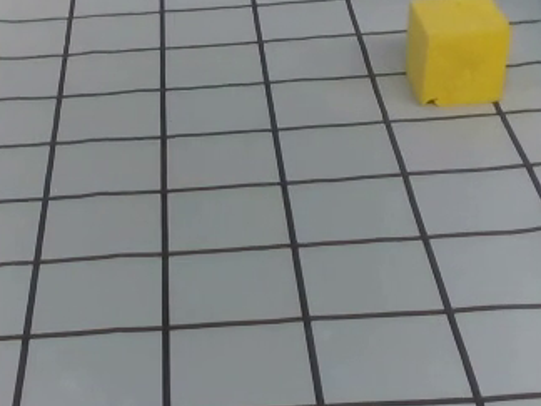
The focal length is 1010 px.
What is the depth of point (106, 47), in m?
0.536
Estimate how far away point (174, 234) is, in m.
0.407
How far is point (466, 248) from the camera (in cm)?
39.0
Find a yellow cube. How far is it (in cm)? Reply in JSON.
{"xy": [458, 32], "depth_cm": 44.8}
